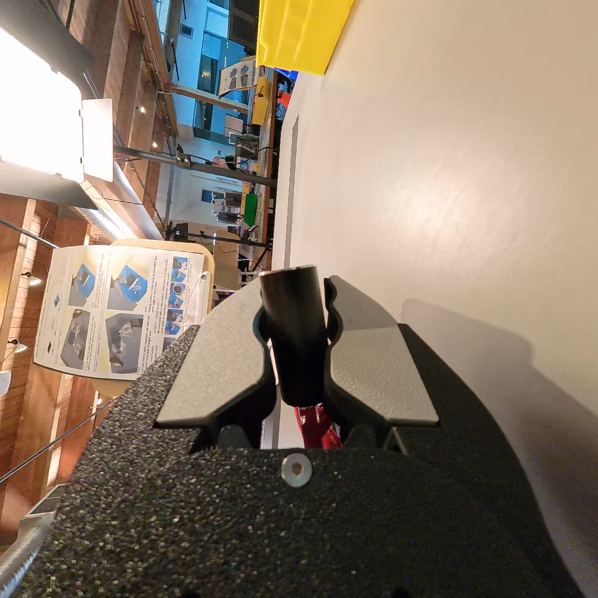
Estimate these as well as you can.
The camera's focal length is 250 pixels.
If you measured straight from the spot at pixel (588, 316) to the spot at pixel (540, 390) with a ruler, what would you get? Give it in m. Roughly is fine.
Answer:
0.03
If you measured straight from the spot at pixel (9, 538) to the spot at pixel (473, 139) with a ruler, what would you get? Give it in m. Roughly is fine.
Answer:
5.94
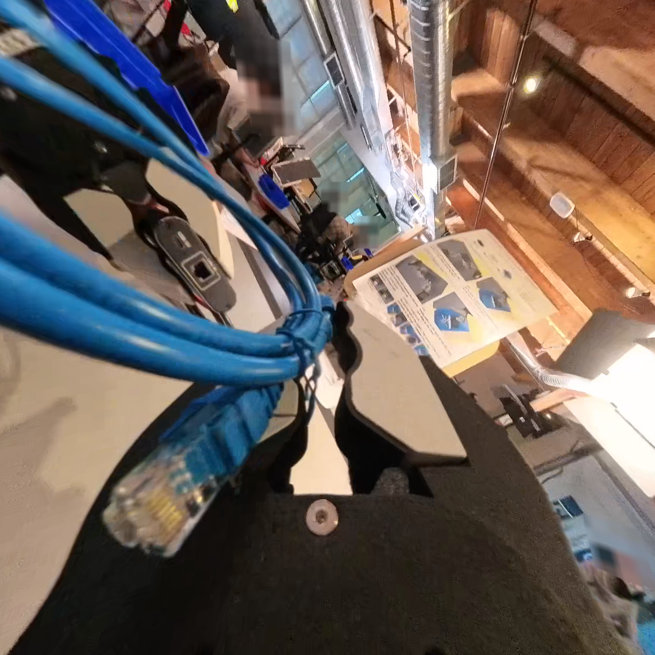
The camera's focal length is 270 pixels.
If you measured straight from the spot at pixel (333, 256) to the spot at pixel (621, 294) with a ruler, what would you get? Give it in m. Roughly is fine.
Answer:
3.82
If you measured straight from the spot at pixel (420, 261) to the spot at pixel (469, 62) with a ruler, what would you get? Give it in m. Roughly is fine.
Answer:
4.43
